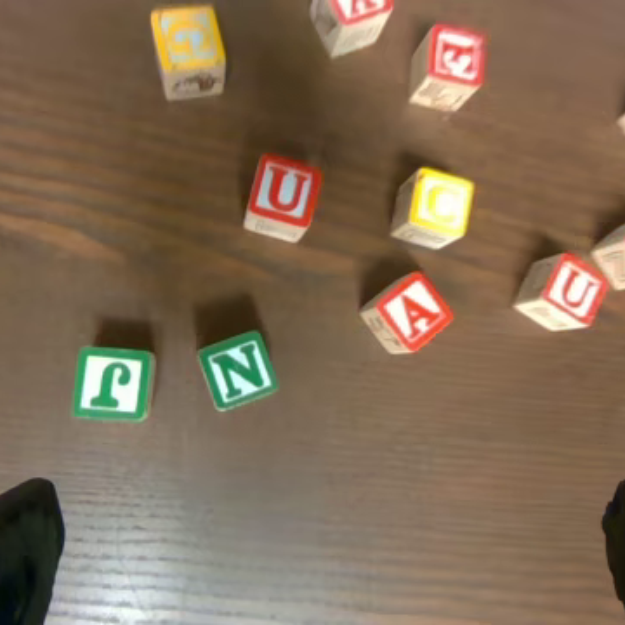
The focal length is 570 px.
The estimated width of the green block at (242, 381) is 1 in.
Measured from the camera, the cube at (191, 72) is 11 in away.
